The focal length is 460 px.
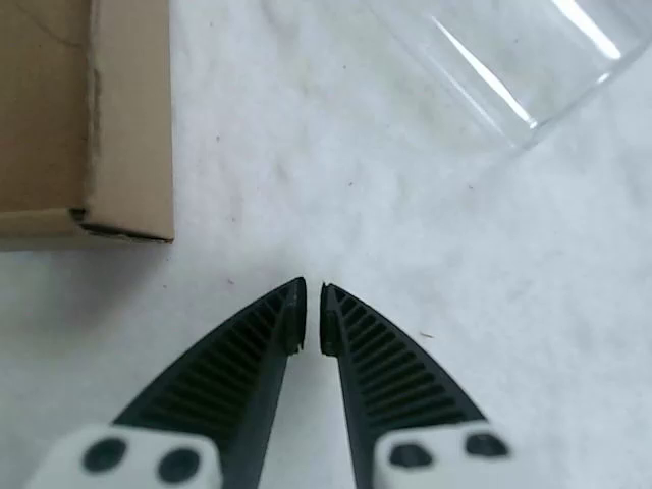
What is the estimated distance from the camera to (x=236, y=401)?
9.1cm

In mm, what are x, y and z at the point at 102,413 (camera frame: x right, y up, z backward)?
(-77, -56, -153)

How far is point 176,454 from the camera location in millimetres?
72

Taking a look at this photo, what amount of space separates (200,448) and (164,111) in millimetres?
113

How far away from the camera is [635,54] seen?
0.158m

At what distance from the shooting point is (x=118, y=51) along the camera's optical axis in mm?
111

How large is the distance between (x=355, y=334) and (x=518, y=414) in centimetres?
7.3

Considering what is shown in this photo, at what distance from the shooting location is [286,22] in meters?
0.162

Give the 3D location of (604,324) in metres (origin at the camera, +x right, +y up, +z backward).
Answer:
(0.088, -0.026, -0.152)

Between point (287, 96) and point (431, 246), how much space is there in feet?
0.235

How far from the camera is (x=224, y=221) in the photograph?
0.516ft

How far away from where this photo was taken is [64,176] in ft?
0.514

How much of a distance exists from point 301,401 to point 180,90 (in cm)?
11.4

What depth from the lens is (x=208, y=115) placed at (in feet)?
0.525

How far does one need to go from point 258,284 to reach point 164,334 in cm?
3.5

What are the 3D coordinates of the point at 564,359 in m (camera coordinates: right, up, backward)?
(0.075, -0.037, -0.151)

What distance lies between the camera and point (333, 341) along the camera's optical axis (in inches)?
4.81

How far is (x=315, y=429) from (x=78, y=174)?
0.117 m
